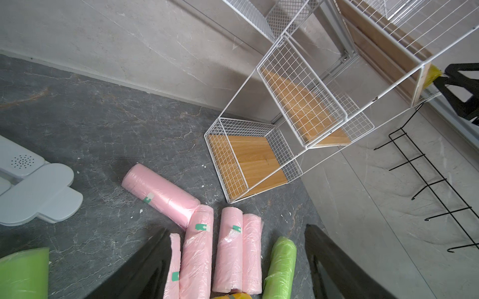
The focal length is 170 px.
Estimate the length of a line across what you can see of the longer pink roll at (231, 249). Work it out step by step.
Actual span ≈ 4.8 cm
Edge pixels: (217, 248), (242, 251)
Apparent span = √((242 - 217)² + (251 - 248)²) = 25 px
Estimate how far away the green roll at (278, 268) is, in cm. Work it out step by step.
Actual span ≈ 5.3 cm
Edge pixels: (269, 267), (294, 271)
Apparent span = √((294 - 269)² + (271 - 267)²) = 25 px
Depth = focal length · actual span / apparent span = 170 · 5.3 / 25 = 36.0 cm
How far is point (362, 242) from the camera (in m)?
0.602
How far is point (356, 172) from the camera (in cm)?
63.3
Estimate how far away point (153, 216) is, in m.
0.302
